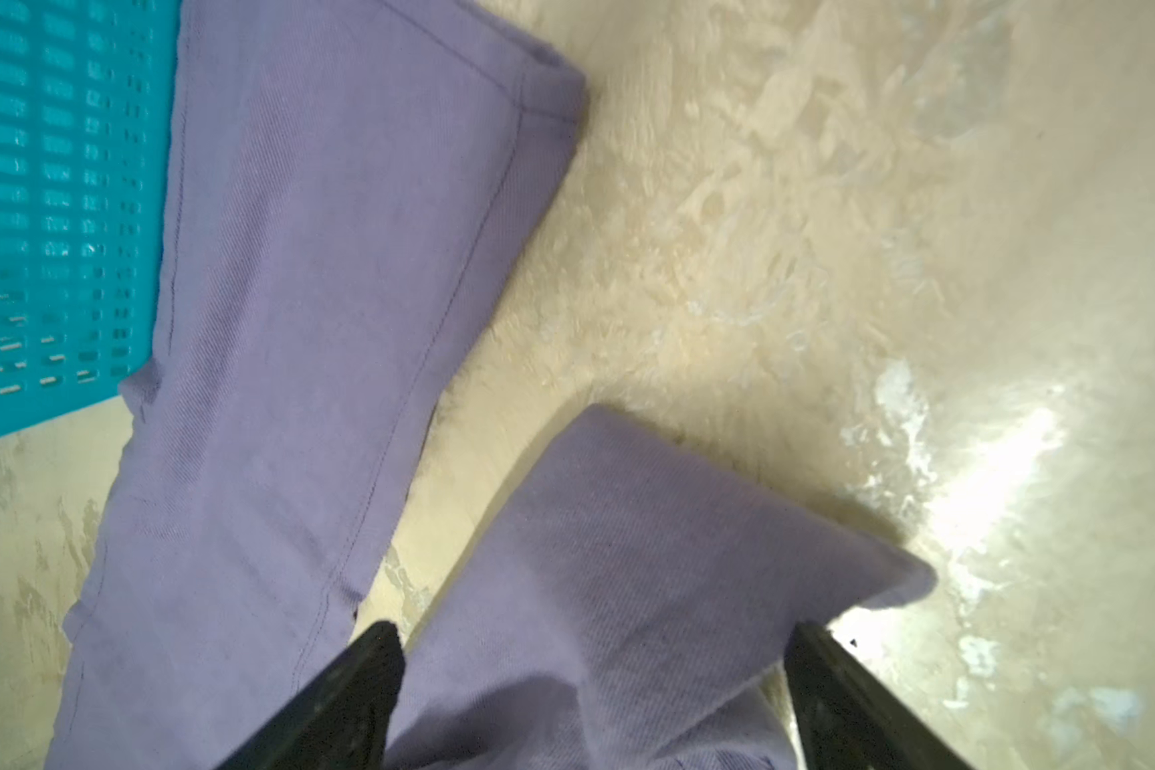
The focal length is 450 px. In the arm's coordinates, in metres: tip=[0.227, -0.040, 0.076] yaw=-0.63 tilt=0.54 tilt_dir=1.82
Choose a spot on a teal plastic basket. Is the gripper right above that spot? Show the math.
Teal plastic basket: at (65, 65)
Going straight down, the gripper lands at: (644, 583)
Error right in the image ≈ -0.245 m
Error up in the image ≈ 0.163 m
Image right, in the arm's axes = (cos(yaw), sin(yaw)) = (cos(-0.63), sin(-0.63)) = (0.808, -0.589)
Image up, in the arm's axes = (-sin(yaw), cos(yaw)) = (0.589, 0.808)
Move = error right * image right + error up * image up = -0.245 * (0.808, -0.589) + 0.163 * (0.589, 0.808) = (-0.102, 0.276) m
Goal = tip + move = (0.227, -0.040) + (-0.102, 0.276) = (0.125, 0.236) m
Distance to move = sqrt((-0.102)^2 + 0.276^2) = 0.294 m
Lined up (within 0.02 m)? 0.294 >= 0.02, so no
